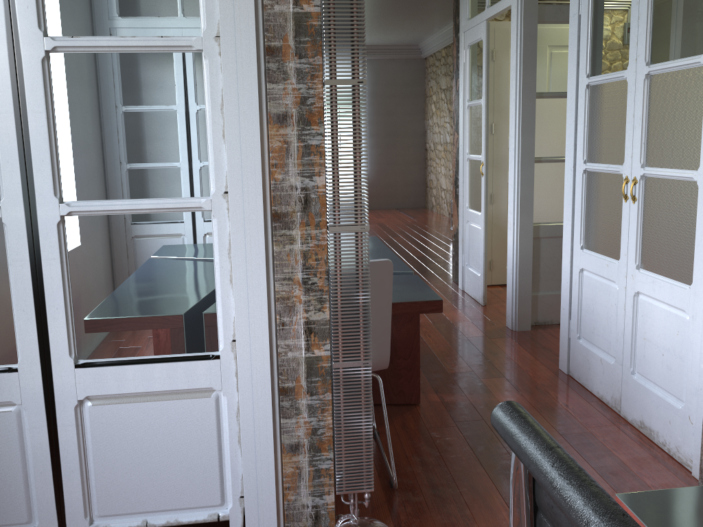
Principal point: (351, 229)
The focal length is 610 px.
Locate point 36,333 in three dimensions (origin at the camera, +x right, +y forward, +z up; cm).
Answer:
(-87, 167, -29)

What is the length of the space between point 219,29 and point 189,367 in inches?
37.1

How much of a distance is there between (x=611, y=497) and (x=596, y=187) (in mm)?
2761

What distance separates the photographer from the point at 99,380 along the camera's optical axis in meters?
1.71

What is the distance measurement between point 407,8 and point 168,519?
7.29m

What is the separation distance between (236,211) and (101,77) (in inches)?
19.7

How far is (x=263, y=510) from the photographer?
1.82 meters

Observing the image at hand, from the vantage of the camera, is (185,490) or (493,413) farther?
(185,490)

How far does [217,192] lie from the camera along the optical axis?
1680 millimetres

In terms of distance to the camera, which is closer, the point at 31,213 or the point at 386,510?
the point at 31,213

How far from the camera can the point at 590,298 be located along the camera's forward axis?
3.16 meters

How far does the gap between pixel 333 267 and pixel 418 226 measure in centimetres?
761

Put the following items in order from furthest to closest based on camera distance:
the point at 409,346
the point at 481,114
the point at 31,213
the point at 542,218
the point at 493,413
the point at 481,114 > the point at 542,218 > the point at 409,346 > the point at 31,213 > the point at 493,413

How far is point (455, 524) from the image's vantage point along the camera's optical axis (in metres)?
2.11

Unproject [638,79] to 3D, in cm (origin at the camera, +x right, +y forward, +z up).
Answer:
(125, 264, 65)

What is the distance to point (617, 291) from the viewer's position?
290cm

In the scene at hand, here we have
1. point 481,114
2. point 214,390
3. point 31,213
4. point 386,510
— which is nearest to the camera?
point 31,213

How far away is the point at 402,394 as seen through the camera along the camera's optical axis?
3058mm

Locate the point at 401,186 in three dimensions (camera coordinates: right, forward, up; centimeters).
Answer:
(95, 1159, 82)

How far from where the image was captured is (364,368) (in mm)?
1756

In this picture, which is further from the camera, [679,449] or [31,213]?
[679,449]

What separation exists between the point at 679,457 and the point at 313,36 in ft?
7.22

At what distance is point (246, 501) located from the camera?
181 centimetres
